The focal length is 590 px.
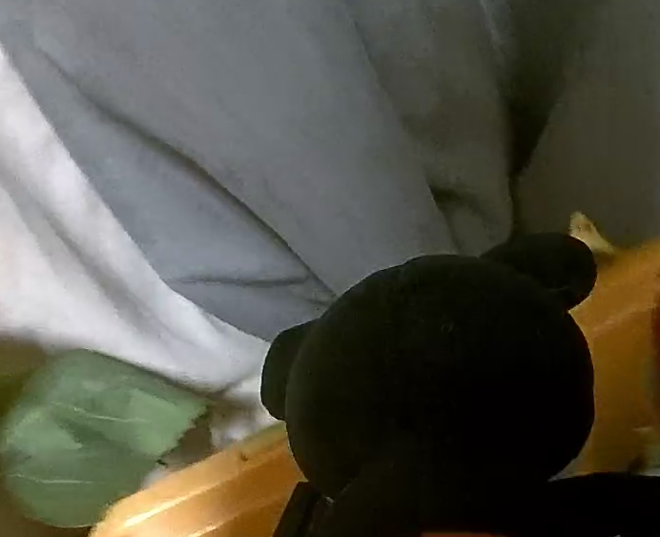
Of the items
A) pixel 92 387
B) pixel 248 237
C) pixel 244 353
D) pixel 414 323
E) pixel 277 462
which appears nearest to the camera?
pixel 414 323

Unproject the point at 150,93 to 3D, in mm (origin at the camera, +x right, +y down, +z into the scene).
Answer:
(-76, -73, 230)

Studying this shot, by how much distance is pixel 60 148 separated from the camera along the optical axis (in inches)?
11.36

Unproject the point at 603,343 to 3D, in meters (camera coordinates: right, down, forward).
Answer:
(0.117, 0.031, 0.232)

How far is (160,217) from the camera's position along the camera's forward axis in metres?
0.319

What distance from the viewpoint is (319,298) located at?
353 mm

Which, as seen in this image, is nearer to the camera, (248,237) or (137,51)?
(137,51)

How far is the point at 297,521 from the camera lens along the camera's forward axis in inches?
4.00

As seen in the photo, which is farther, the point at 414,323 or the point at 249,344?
the point at 249,344

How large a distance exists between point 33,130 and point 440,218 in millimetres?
218

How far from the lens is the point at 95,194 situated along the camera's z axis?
30.5 centimetres

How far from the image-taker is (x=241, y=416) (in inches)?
13.50

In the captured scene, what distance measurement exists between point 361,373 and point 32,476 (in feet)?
0.492

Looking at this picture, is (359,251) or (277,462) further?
(359,251)

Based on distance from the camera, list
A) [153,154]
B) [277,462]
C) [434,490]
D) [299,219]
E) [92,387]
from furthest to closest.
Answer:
[153,154]
[299,219]
[92,387]
[277,462]
[434,490]

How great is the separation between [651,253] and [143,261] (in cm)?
27.0

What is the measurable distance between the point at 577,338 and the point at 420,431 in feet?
0.126

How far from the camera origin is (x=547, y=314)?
4.23 inches

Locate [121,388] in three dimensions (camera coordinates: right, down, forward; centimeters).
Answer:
(-8.8, 4.7, 23.0)

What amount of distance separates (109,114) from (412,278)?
216 millimetres

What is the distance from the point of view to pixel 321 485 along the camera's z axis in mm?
107

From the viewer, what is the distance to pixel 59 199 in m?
0.282

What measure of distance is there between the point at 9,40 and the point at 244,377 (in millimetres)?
241
